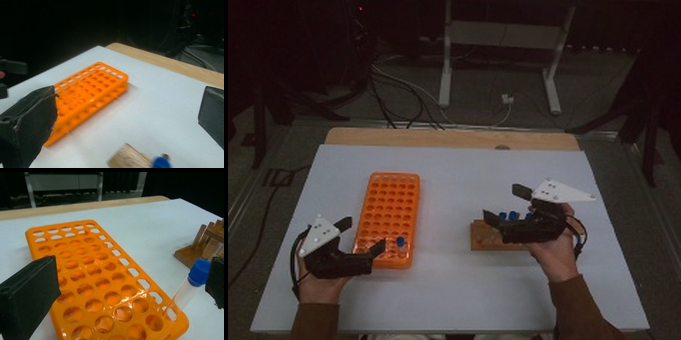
- I'd like the distance from the camera to the blue cap at (199, 270). Measure in mm. Tell me briefly.
- About 104 mm from the camera.
- Next: depth of the point at (78, 200) minus depth of the point at (30, 192). Measure in mm. Tell me briefly.
- It's 576 mm deeper.
- In the actual world, the point at (30, 192) is how far from the blue cap at (199, 270)? Measure in mm. Tell me briefly.
- Somewhere around 1729 mm.
- the depth at the point at (180, 331)? Measure in mm. Tell me briefly.
- Its depth is about 147 mm.
- Seen from the camera, which is farther off, the point at (71, 278) or the point at (18, 269)? Tell me briefly.
- The more distant is the point at (18, 269).
- Say how far the point at (78, 200) is from the point at (18, 269). Measure in mm. Tell me briefly.
- I'd say 1988 mm.
- Please tell me the depth of the point at (138, 299) as seen from the camera. Measure in mm. Tell me briefly.
- Roughly 172 mm from the viewpoint.
